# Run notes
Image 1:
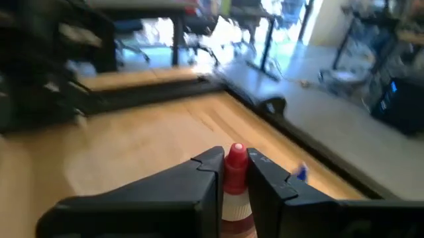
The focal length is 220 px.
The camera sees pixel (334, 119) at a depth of 220 cm.
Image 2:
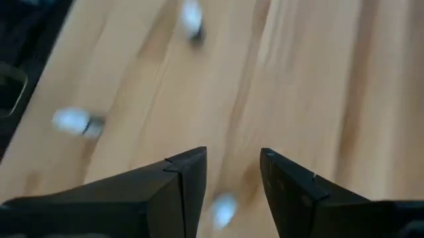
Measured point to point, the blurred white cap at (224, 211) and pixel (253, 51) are 15 cm apart.
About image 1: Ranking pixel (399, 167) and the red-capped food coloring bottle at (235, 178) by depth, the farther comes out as pixel (399, 167).
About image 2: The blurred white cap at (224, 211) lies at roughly 18 cm from the camera.
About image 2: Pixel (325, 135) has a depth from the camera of 19 cm.
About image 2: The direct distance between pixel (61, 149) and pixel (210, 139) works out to 15 cm.
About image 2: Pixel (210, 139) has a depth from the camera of 20 cm.
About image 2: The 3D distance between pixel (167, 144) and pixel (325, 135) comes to 14 cm.
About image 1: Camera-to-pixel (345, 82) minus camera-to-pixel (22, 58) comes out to 254 cm.
